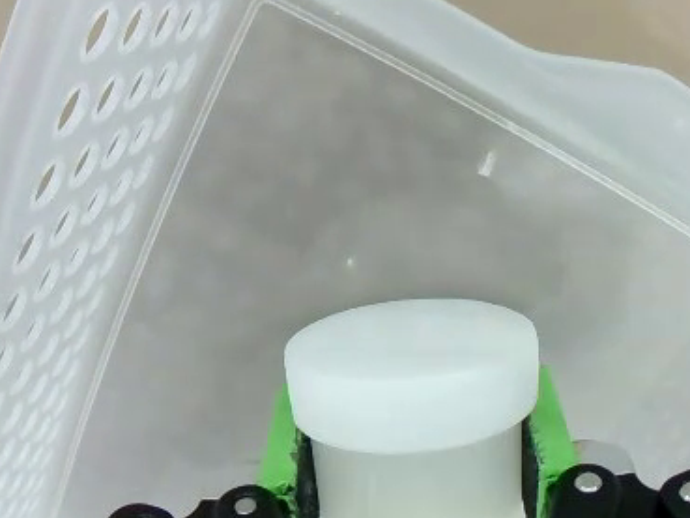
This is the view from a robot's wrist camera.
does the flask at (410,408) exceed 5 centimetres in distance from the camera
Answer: yes
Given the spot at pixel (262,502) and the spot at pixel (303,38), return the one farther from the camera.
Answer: the spot at pixel (303,38)
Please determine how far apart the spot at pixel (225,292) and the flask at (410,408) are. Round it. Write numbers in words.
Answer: seven centimetres
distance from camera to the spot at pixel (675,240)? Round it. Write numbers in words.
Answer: fifteen centimetres
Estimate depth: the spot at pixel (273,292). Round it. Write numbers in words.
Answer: sixteen centimetres
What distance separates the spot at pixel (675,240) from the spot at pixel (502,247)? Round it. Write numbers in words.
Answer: four centimetres
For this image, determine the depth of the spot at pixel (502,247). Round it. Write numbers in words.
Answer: sixteen centimetres
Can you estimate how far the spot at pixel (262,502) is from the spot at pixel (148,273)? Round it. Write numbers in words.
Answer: eight centimetres
